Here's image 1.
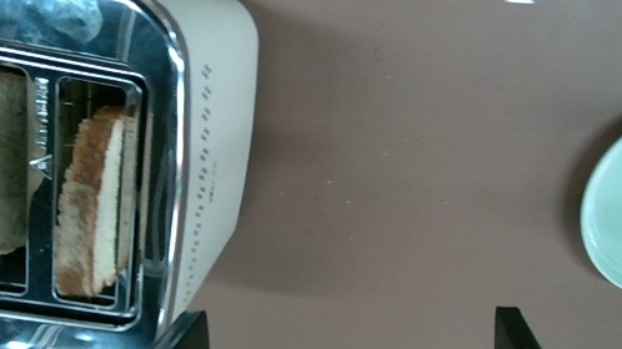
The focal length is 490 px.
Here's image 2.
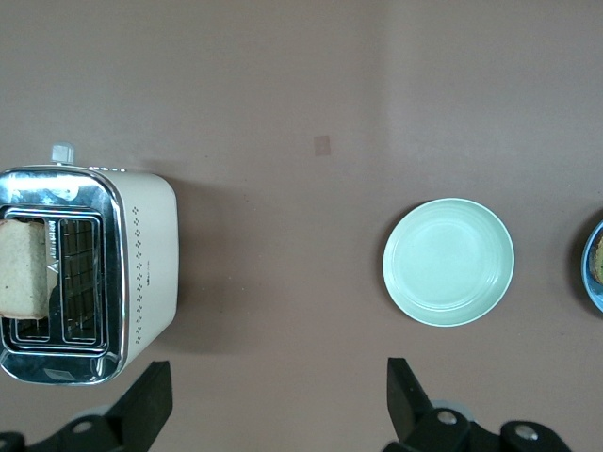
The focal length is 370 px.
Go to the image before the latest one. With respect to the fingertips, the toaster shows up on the left side of the frame.
